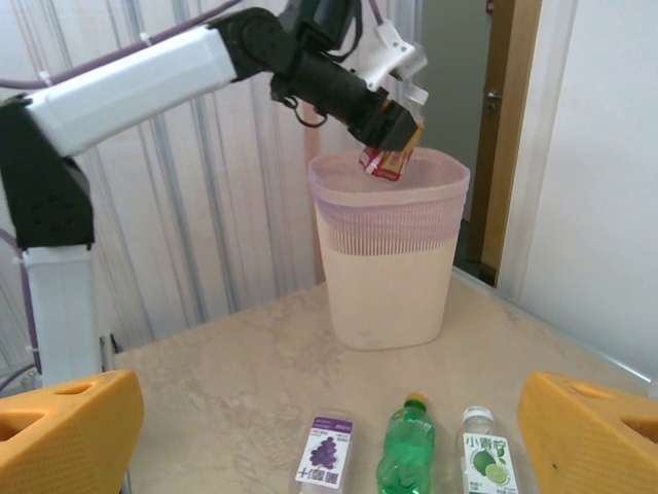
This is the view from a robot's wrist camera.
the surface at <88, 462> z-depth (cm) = 8
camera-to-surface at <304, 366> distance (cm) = 69
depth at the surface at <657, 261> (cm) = 64
